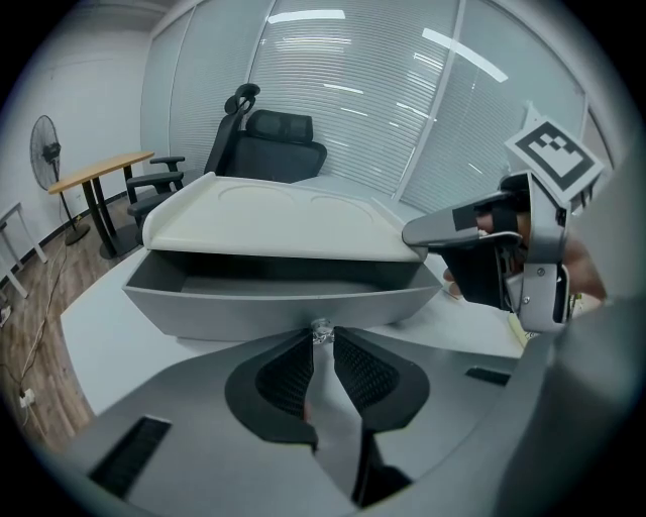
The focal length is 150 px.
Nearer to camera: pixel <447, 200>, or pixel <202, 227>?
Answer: That would be pixel <202, 227>.
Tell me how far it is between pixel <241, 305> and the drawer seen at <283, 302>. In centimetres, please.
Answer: Around 2.6 centimetres.
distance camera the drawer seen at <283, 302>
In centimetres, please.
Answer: The depth is 9.3 centimetres.
